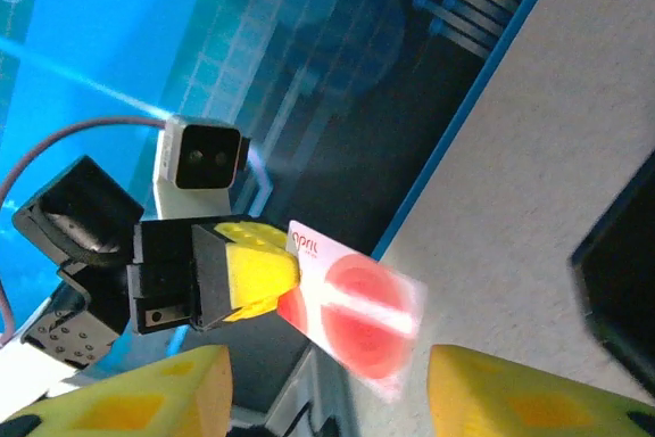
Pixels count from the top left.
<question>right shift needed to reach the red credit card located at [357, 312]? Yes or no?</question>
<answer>yes</answer>
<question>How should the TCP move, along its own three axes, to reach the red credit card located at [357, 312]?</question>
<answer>14 millimetres right, 58 millimetres down, 86 millimetres forward</answer>
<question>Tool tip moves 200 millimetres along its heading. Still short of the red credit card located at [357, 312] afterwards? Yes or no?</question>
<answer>no</answer>
